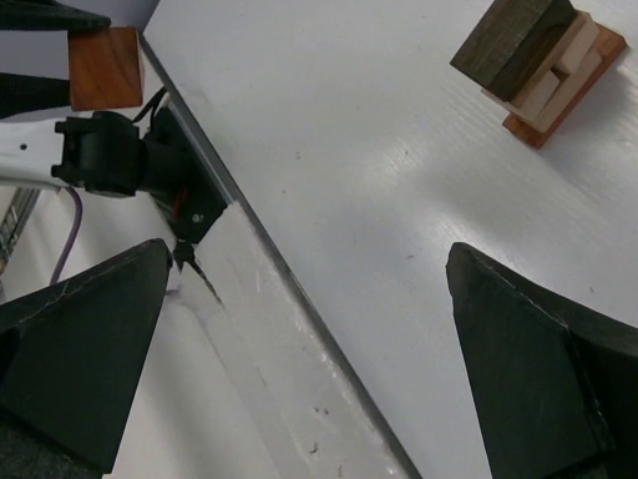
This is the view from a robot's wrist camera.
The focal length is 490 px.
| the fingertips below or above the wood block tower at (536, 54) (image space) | below |
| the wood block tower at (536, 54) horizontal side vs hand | right |
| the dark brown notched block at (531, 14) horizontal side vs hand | right |
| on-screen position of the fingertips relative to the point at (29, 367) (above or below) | above |
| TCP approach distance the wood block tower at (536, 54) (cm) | 14.6 |
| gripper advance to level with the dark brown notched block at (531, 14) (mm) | 146 |
